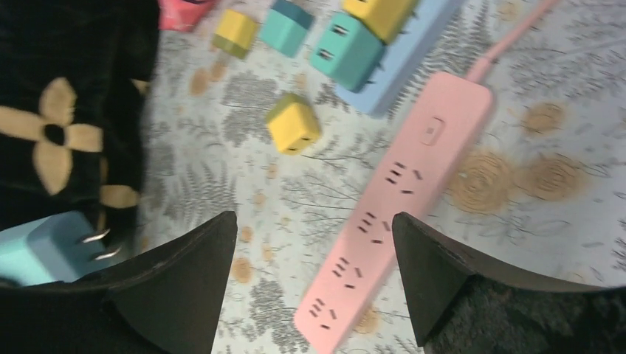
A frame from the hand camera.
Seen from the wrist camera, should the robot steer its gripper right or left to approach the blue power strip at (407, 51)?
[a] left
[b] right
[b]
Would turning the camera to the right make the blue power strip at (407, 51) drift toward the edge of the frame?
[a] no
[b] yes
[a]
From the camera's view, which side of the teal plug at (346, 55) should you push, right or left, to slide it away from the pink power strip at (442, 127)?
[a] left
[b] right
[b]
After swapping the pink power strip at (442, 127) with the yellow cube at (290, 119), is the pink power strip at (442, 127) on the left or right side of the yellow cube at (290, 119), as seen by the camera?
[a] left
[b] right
[a]
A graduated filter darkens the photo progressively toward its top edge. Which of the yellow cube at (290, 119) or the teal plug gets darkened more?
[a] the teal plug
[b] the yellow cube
[a]
